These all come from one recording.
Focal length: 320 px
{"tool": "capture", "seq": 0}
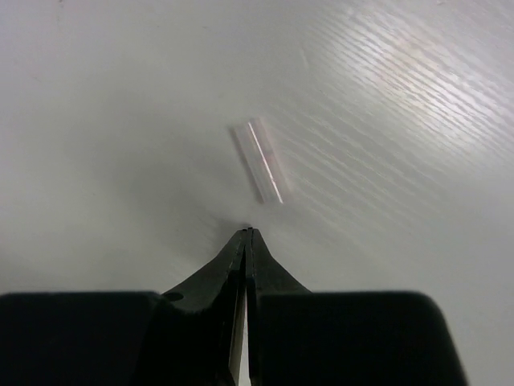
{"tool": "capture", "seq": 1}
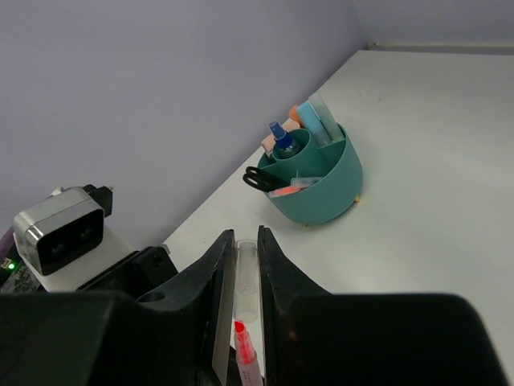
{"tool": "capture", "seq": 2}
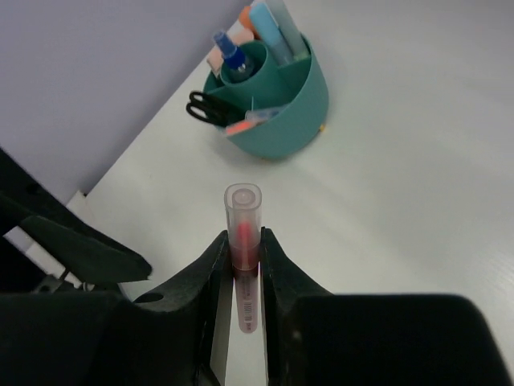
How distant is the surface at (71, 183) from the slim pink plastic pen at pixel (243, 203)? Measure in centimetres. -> 60.6 centimeters.
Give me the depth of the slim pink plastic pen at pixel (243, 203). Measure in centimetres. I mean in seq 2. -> 11.2 centimeters.
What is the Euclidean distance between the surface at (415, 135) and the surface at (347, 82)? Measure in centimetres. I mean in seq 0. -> 3.9 centimeters.
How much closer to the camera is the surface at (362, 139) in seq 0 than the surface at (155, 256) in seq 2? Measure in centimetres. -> 32.8 centimeters.
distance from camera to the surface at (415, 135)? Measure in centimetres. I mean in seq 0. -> 14.2 centimeters.
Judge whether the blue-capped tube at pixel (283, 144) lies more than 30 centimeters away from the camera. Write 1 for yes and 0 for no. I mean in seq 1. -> 1
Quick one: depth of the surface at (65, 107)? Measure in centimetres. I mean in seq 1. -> 53.5 centimeters.
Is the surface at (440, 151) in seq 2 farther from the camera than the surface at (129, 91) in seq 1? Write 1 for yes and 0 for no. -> 0
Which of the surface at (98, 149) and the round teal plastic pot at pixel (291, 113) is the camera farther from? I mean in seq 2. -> The surface at (98, 149).
